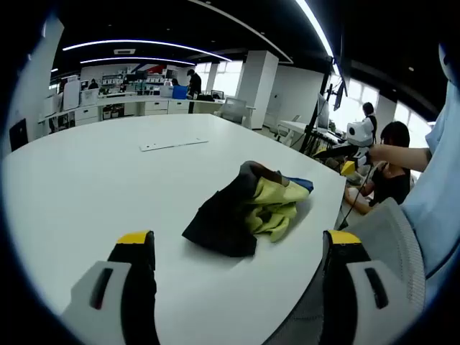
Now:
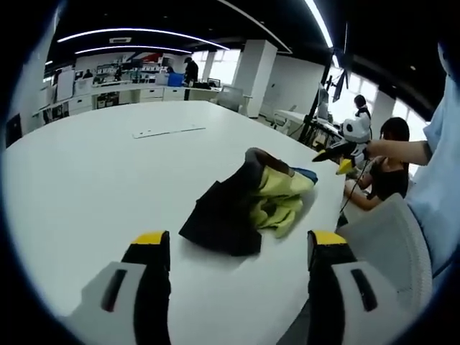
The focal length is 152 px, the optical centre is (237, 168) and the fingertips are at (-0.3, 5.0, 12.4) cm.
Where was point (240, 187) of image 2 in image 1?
[236, 197]
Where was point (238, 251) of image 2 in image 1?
[235, 253]
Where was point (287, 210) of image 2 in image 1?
[281, 216]
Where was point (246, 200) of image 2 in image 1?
[241, 208]
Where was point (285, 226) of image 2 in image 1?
[280, 231]
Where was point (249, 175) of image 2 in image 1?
[244, 185]
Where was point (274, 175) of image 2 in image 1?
[268, 185]
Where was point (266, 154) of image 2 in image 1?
[261, 166]
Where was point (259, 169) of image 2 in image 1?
[253, 180]
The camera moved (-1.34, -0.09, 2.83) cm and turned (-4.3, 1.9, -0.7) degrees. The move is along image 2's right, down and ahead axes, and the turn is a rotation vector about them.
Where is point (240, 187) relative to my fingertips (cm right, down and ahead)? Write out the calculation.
In image 1: (236, 197)
Lens distortion: small
With the camera's turn undone = (236, 197) rotated by (4.3, -1.9, 0.7) degrees = (231, 185)
Parallax in x = 231 - 240 = -9 px, too small to triangulate
Depth ≈ 19.8 cm
Right of the camera = (x - centre x) * depth / focal length = (240 - 237) * 19.8 / 152 = 0.4 cm
Down from the camera = (y - centre y) * depth / focal length = (187 - 168) * 19.8 / 152 = 2.5 cm
From the fingertips = (right, down, depth) - fingertips = (0.4, 2.5, 19.8) - (-0.3, 5.0, 12.4) = (0.7, -2.5, 7.4) cm
Is that point where the fingertips would close? no
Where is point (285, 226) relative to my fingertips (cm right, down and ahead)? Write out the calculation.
In image 1: (280, 231)
Lens distortion: too large to triangulate
Depth ≈ 23.2 cm
Right of the camera ≈ 8.1 cm
Down from the camera ≈ 9.7 cm
From the fingertips = (right, down, depth) - fingertips = (8.1, 9.7, 23.2) - (-0.3, 5.0, 12.4) = (8.4, 4.7, 10.8) cm
Is that point where the fingertips would close? no
